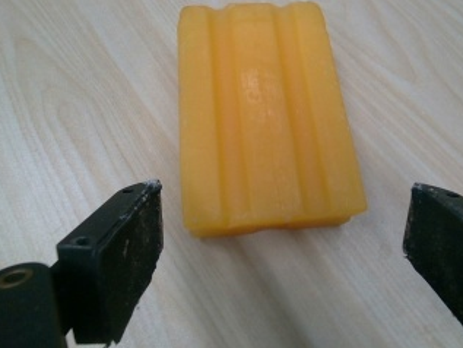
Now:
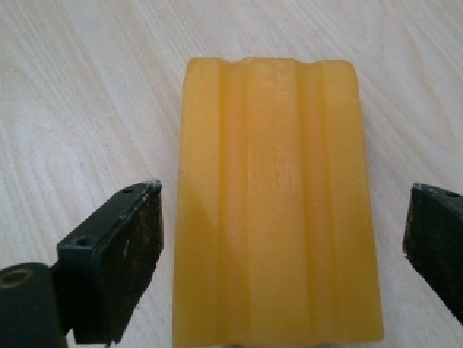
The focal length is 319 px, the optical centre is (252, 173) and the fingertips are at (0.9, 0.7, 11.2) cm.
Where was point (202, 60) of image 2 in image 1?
[191, 9]
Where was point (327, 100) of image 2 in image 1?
[302, 42]
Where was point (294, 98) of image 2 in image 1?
[273, 42]
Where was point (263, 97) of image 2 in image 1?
[247, 42]
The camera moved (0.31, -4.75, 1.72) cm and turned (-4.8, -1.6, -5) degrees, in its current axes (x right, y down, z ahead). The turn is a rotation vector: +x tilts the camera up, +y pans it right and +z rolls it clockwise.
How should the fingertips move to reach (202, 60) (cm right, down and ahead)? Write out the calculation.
In image 1: (191, 9)
Lens distortion: small
With the camera's turn undone = (191, 9) rotated by (4.8, 1.6, 5) degrees = (214, -30)
Disparity in y = -30 − 60 = -90 px
Pixels from centre = -30 − 173 = -203 px
Depth = (focal length × move down − pixels from centre × move ahead) / disparity = (319 × (-4.75) − (-203) × 1.72) / (-90) = (-1515.25 − (-349.16)) / (-90) = -1166.09 / (-90) = 13.0 cm
Right of the camera = (x − centre x) × depth / focal length = (202 − 252) × 13.0 / 319 = -2.0 cm
Down from the camera = (y − centre y) × depth / focal length = (60 − 173) × 13.0 / 319 = -4.6 cm
From the fingertips = (right, down, depth) − fingertips = (-2.0, -4.6, 13.0) − (0.9, 0.7, 11.2) = (-2.9, -5.3, 1.8) cm
Would the fingertips close on that exact spot? no
